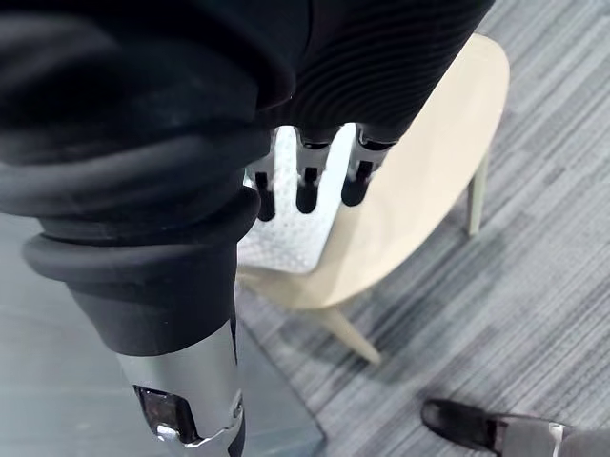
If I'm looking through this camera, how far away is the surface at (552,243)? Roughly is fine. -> The depth at the surface at (552,243) is 582 millimeters.
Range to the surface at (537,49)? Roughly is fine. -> In this image, the depth of the surface at (537,49) is roughly 749 millimeters.
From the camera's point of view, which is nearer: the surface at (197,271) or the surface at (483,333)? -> Of the surface at (483,333) and the surface at (197,271), the one nearer the lens is the surface at (197,271).
